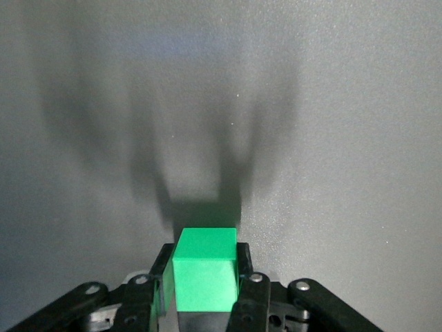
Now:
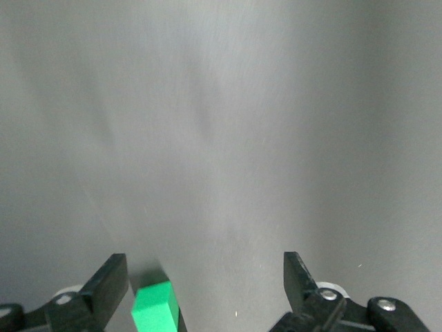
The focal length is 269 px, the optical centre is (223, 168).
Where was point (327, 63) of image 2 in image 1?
out of view
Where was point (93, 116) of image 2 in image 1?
out of view
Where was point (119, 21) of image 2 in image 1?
out of view
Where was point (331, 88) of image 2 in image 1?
out of view
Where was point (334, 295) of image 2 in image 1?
on the gripper
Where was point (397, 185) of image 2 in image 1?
out of view
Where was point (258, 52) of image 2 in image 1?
out of view
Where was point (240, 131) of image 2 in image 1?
out of view
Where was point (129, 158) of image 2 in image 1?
out of view
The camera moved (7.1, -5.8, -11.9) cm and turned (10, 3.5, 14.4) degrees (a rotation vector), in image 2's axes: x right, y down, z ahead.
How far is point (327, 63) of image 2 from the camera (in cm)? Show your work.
In image 1: out of view, so can't triangulate
Depth by eye ≈ 26.0 cm
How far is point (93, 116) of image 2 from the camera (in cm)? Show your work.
In image 1: out of view, so can't triangulate
Depth by eye ≈ 24.7 cm
